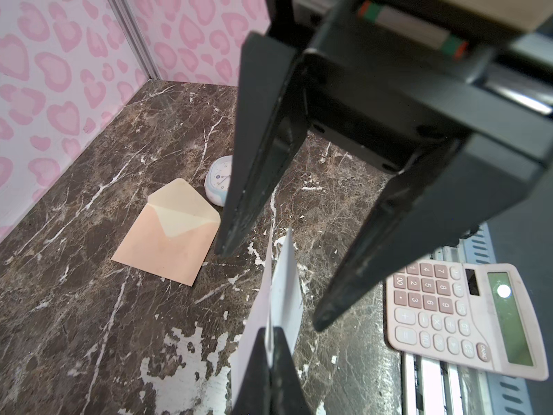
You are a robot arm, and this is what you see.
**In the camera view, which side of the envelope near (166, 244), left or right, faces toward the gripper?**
Right.

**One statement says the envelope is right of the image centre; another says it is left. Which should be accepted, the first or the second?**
The second.

